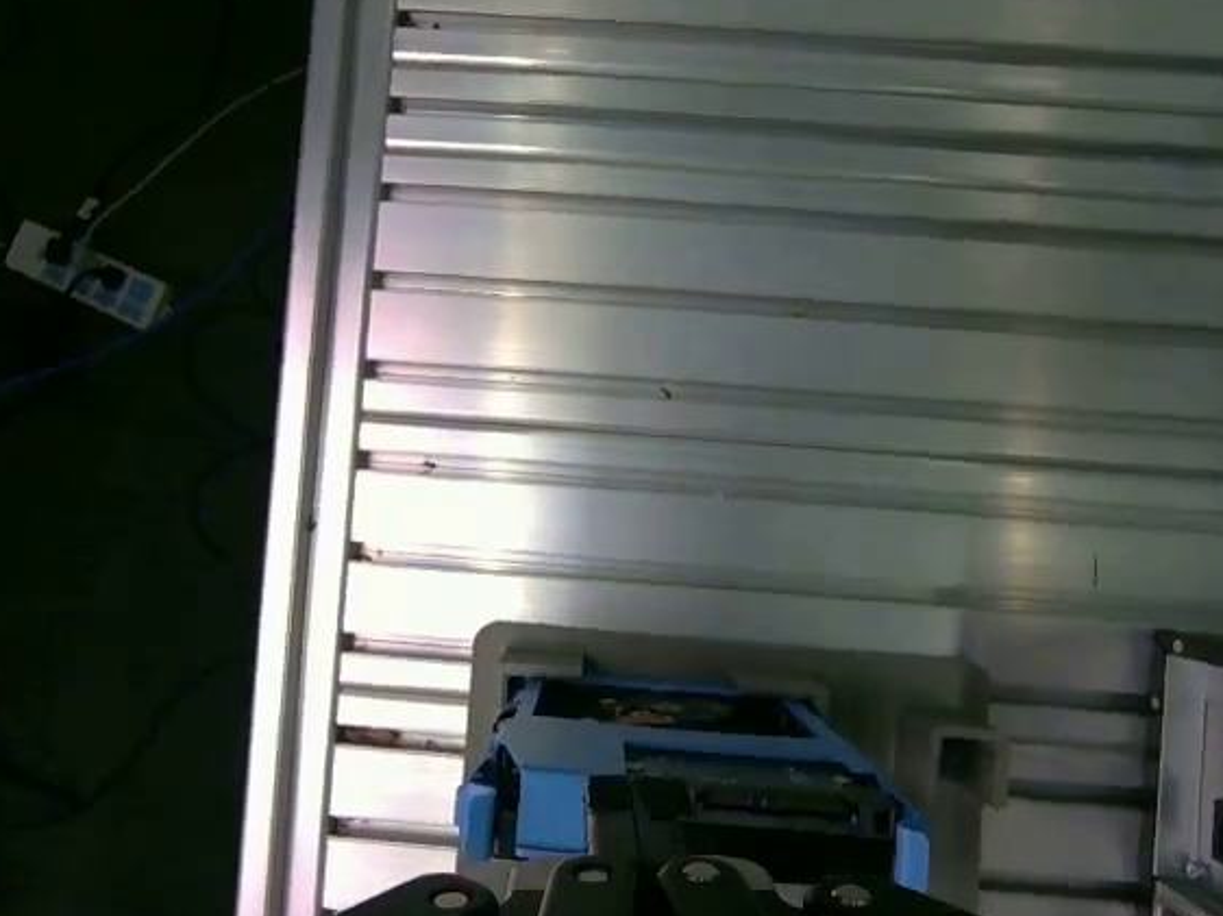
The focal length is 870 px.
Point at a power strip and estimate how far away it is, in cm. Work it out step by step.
Pixel: (138, 303)
Edges: (13, 241), (164, 312)
Apparent size = sqrt((164 - 13)**2 + (312 - 241)**2) = 167 px
Physical size ~ 24.0 cm
Distance = focal length * physical size / apparent size = 870 * 24.0 / 167 = 125.0 cm
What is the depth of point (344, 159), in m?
0.389
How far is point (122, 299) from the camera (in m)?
1.211
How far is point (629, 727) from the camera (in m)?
0.262
